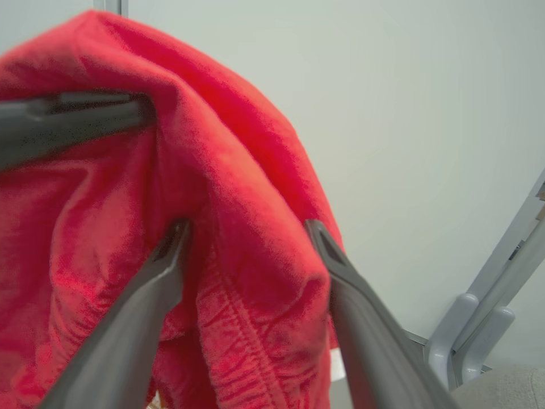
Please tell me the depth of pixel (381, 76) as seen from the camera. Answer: Roughly 0.514 metres.
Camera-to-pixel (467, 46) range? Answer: 0.459 metres from the camera.
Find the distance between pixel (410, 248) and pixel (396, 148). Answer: They're about 0.208 metres apart.
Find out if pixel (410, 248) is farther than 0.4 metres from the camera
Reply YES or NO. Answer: YES
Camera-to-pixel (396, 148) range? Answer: It's roughly 0.547 metres from the lens.
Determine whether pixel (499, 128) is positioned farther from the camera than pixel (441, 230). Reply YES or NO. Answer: NO
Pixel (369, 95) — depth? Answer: It's about 0.530 metres away.
